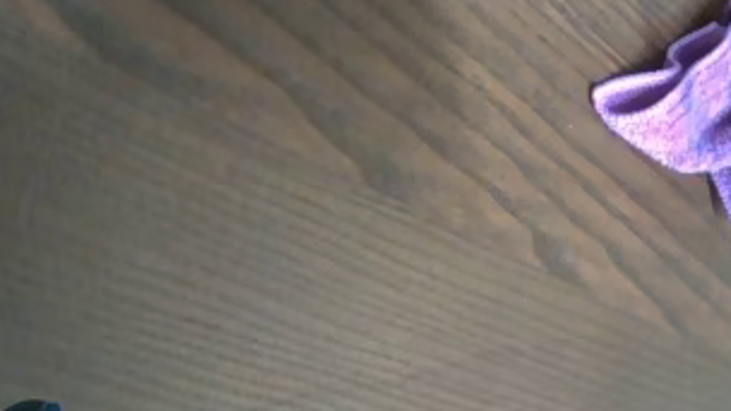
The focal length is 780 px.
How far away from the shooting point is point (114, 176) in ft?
0.640

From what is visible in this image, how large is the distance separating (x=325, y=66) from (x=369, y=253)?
0.058 meters

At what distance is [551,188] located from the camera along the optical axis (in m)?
0.287

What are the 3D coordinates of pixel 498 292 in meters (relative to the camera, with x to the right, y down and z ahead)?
(0.047, 0.030, 0.275)

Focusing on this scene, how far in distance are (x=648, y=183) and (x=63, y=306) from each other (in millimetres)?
233

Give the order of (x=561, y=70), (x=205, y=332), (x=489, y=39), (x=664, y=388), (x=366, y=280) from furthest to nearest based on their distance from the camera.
(x=664, y=388) > (x=561, y=70) > (x=489, y=39) > (x=366, y=280) > (x=205, y=332)

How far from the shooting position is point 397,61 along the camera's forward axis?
242mm

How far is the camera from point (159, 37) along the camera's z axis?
199 mm

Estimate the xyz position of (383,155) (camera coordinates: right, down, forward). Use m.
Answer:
(0.006, -0.016, 0.242)

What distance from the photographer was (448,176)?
25.8cm

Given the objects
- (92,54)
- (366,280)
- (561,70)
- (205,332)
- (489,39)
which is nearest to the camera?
(92,54)

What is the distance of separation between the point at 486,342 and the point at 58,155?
0.155 metres

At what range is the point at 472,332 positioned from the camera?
0.883ft

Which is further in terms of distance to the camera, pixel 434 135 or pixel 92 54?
pixel 434 135

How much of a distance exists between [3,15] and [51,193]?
0.136 ft

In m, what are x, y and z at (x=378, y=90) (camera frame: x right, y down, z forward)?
(0.005, -0.036, 0.239)

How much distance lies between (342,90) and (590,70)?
11.5cm

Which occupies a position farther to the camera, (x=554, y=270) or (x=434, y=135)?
(x=554, y=270)

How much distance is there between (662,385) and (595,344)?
5.3 centimetres

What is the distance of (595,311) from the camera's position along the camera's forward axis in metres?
0.307

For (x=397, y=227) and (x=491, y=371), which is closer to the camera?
(x=397, y=227)

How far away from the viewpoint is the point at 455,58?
0.840ft

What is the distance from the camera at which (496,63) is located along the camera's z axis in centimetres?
26.6
